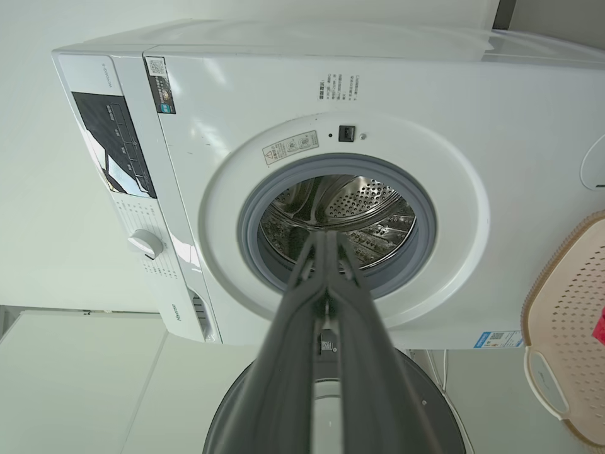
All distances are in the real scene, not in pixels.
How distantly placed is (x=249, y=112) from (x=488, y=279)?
0.501 meters

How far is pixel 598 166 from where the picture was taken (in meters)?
0.408

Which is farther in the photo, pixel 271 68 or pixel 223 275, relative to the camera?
pixel 223 275

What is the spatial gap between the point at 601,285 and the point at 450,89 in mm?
419

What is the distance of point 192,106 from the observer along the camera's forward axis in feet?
1.283

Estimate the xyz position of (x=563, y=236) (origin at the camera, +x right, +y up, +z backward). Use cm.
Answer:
(43.5, -1.6, -48.7)

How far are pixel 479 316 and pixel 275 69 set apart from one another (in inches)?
23.81

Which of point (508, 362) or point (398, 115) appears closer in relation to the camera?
point (398, 115)

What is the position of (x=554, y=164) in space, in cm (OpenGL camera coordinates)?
(35.5, 8.8, -41.0)

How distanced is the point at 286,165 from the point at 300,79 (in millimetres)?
126

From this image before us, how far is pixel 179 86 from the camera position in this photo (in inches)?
14.85

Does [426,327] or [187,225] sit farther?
[426,327]

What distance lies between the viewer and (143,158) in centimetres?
44.4

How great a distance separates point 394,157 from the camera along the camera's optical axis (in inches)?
17.23

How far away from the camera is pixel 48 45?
87.1cm

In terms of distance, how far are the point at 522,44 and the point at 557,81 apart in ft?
0.651

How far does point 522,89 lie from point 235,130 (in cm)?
35.7

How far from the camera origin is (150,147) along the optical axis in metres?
0.430

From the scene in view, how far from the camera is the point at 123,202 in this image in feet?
1.662

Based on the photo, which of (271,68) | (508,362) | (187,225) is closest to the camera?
(271,68)

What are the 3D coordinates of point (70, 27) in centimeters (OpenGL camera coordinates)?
(-63.1, 54.2, -84.9)

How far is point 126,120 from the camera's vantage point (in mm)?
412

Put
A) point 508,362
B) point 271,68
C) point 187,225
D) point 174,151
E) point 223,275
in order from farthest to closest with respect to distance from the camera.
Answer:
point 508,362, point 223,275, point 187,225, point 174,151, point 271,68
